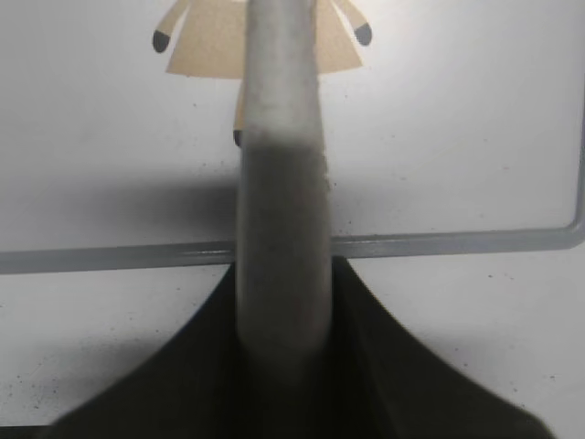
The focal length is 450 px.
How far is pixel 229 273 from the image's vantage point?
0.107 metres

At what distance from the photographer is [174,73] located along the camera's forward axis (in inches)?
5.47

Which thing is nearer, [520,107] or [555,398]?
[520,107]

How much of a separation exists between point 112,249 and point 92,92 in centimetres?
5.1

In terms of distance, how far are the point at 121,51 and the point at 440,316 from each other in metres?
0.137

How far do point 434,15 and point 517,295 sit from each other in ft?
0.321

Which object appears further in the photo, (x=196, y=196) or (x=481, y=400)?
(x=196, y=196)

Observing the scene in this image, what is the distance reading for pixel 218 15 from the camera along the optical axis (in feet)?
0.443

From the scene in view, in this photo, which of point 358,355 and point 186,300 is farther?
point 186,300

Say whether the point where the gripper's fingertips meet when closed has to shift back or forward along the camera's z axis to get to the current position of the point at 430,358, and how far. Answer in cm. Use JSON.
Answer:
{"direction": "back", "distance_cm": 4.6}

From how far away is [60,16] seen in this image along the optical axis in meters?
0.137

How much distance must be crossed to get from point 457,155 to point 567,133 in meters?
0.034

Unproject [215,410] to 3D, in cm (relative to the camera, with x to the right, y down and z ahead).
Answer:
(-1.1, 2.8, 6.1)

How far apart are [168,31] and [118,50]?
0.017m

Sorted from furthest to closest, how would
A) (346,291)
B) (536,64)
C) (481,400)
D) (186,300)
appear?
(186,300), (536,64), (346,291), (481,400)

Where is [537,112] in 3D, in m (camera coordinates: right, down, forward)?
(0.074, -0.028, 0.139)

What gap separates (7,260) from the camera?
153 mm

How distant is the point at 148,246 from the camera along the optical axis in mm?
151

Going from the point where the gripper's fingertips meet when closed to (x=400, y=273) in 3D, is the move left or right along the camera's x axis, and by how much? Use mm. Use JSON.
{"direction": "right", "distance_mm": 38}

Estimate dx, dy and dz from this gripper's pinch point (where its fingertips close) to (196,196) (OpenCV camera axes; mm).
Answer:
(-31, -28, 26)

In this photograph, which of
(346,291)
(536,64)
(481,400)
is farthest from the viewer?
(536,64)

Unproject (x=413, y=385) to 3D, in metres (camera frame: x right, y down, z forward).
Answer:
(0.018, 0.027, 0.066)

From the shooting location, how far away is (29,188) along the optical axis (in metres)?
0.148

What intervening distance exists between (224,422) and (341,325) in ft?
0.103

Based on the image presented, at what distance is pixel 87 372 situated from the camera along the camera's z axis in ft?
0.548

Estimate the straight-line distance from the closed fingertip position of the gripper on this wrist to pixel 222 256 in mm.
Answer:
39

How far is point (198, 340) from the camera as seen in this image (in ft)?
0.262
